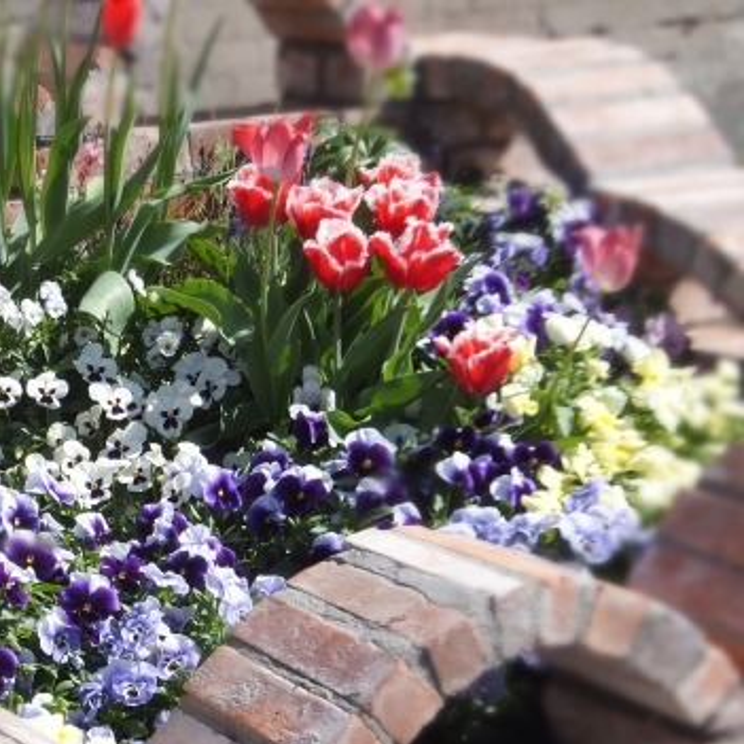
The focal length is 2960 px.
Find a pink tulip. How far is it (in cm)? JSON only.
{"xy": [276, 145], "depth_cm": 256.1}
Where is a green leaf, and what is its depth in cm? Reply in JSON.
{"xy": [111, 306], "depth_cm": 309.2}
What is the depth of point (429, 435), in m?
2.890
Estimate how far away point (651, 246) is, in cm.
225.9
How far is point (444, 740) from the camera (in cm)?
272.4
